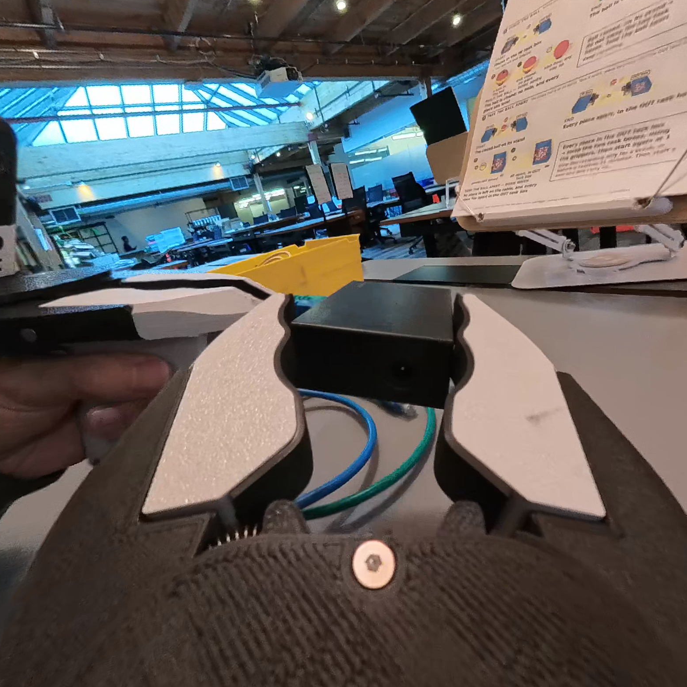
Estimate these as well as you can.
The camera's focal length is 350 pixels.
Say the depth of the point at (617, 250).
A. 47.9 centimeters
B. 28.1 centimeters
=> A
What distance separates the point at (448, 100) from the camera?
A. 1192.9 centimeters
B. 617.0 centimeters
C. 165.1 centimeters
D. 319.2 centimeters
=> C
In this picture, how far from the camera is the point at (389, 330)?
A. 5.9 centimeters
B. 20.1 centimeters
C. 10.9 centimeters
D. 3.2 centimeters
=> C
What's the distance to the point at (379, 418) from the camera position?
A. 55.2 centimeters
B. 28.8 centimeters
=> B
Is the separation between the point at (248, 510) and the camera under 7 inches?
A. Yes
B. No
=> A
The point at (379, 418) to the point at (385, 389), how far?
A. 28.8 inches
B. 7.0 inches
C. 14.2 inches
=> B
